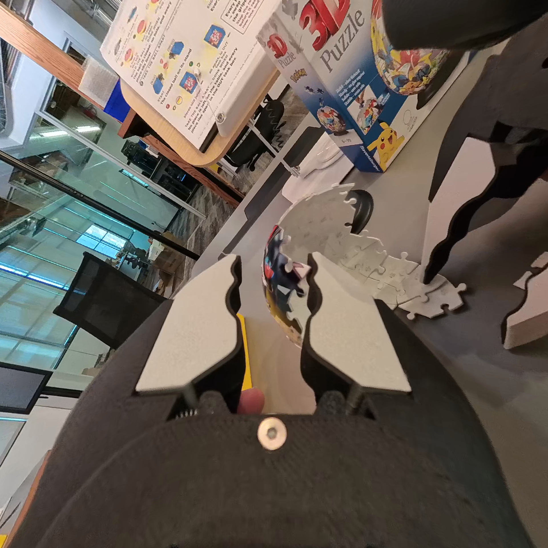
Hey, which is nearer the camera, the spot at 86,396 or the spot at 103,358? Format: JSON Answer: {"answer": "spot at 86,396"}
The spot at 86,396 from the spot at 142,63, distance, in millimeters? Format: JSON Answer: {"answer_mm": 474}
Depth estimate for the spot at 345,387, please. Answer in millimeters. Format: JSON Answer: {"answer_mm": 63}
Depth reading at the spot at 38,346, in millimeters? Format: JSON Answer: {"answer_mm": 4274}
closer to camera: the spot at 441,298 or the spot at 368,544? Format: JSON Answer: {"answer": "spot at 368,544"}
